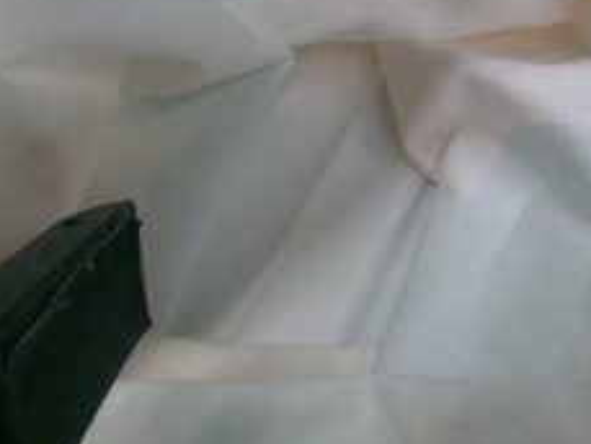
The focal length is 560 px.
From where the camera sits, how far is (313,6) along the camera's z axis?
6.74 inches

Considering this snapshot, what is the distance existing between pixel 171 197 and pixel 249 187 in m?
0.03

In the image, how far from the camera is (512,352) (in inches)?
5.92

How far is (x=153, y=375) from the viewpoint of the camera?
0.491 feet

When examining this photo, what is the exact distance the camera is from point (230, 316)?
0.17 m

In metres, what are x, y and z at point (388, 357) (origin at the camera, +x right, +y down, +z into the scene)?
(0.025, 0.037, 0.153)

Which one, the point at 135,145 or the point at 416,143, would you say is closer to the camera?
the point at 135,145

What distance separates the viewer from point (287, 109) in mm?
195

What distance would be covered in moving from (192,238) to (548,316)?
10.6 centimetres

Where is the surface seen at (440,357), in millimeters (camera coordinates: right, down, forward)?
(39, 36, 150)

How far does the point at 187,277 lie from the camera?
173 mm

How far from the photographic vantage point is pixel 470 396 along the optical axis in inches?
4.63

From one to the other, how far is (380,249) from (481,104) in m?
0.06

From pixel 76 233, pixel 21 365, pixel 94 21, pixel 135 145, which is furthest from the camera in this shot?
pixel 135 145

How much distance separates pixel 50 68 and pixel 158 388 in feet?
0.26

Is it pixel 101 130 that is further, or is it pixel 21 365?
pixel 101 130

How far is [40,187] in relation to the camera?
13.3cm

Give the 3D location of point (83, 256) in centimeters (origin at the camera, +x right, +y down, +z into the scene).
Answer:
(-3.0, 0.5, 8.1)

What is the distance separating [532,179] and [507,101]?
2.7 centimetres

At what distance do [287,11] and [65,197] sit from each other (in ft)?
0.28

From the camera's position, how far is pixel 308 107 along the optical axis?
0.20m

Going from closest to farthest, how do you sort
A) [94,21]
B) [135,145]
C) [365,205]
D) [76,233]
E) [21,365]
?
[21,365]
[76,233]
[94,21]
[135,145]
[365,205]

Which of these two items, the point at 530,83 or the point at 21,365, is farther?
the point at 530,83
